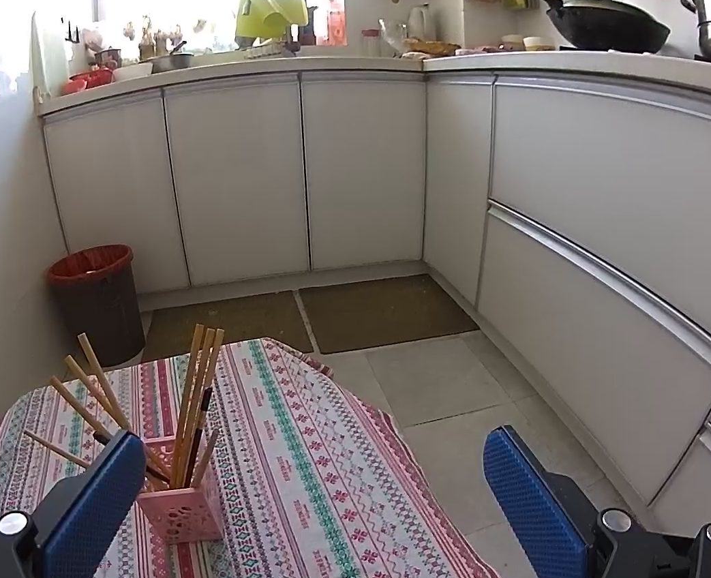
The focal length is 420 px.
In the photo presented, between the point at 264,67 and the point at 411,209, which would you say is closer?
the point at 264,67

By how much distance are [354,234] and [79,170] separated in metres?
0.917

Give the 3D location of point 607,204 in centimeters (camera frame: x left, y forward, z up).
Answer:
(-44.8, 63.7, 15.4)

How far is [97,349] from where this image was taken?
102.3 cm

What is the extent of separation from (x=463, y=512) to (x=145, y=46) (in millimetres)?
1914

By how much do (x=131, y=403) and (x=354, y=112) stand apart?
1.027m

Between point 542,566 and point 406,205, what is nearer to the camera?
point 542,566

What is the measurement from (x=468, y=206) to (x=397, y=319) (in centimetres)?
40.9

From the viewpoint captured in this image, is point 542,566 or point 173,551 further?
point 173,551

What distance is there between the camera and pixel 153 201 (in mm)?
1153

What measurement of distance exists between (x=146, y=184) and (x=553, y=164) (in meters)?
1.087

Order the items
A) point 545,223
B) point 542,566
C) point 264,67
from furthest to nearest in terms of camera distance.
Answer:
1. point 264,67
2. point 545,223
3. point 542,566

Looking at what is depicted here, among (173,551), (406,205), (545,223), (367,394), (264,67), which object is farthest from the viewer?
(406,205)

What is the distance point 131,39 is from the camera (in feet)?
4.445

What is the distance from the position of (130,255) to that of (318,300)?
0.625 m

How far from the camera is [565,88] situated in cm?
67.0

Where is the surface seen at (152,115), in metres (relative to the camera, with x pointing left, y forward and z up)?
(0.574, 1.043, 0.516)

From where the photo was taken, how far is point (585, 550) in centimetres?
6.1

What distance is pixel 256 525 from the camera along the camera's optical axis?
0.392 metres

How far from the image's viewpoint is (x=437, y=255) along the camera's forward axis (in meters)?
1.382

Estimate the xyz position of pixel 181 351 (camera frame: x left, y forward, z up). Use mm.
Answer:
(500, 1130, -177)

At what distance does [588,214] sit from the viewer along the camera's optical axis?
0.691 metres

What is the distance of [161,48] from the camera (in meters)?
1.415
